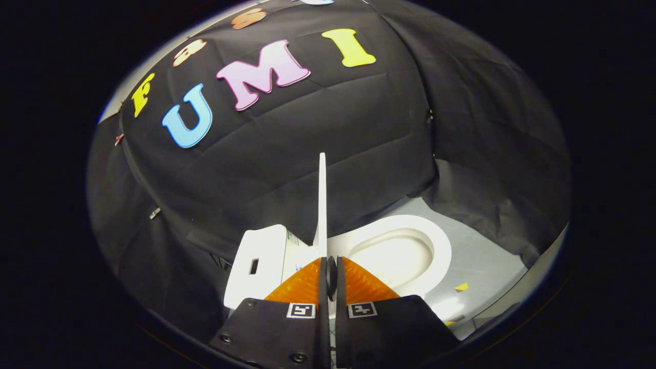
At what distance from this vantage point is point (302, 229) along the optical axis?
108.3 cm

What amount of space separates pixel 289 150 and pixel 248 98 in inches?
14.40

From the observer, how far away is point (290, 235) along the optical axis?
0.58m

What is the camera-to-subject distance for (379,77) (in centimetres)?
61.0

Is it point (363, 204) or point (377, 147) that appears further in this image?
point (363, 204)

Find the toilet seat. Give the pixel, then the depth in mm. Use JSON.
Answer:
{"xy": [436, 251], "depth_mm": 408}

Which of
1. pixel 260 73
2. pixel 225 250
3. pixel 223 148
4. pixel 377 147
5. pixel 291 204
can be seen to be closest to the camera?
pixel 260 73

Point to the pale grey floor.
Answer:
(482, 256)

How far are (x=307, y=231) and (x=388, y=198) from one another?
616 mm

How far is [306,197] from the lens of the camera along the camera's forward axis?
0.93 m

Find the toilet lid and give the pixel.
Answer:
(322, 200)

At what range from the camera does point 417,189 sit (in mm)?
1168

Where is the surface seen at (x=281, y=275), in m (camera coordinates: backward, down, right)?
(-0.379, 0.283, -0.143)

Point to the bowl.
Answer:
(394, 256)

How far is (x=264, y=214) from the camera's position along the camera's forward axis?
0.95m

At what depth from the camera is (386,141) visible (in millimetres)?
830

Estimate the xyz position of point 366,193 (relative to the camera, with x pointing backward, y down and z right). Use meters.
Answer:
(-1.018, 0.044, 0.212)

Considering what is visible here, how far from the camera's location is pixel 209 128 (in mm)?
590

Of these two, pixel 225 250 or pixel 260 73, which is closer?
pixel 260 73

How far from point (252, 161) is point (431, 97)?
1.04 metres

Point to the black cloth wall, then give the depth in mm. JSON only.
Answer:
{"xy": [317, 132], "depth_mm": 735}

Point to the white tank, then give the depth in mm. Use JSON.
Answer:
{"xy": [262, 261], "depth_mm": 443}

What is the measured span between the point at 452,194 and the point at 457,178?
0.660ft
